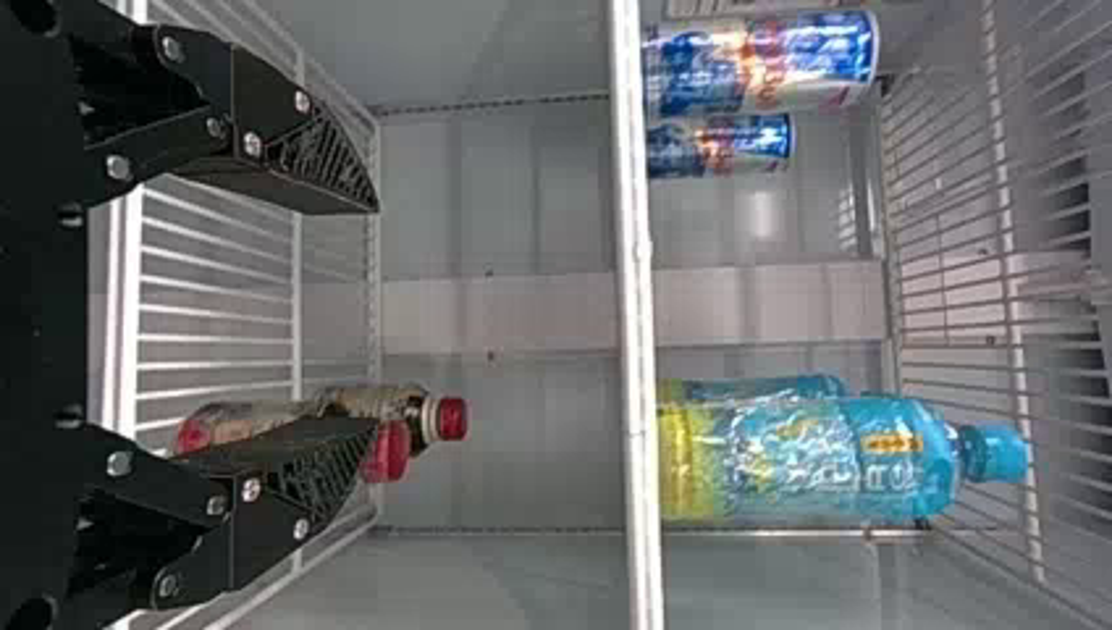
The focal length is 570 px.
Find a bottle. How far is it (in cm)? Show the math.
Pixel: (434, 416)
Edges: (322, 391), (465, 436)
Apparent size = √((465 − 322)² + (436 − 391)²) = 150 px
Physical size ≈ 13.3 cm
Distance = focal length × physical size / apparent size = 570 × 13.3 / 150 = 50.5 cm
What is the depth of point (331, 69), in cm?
54.5
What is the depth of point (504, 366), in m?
0.641
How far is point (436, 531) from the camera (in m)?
0.606
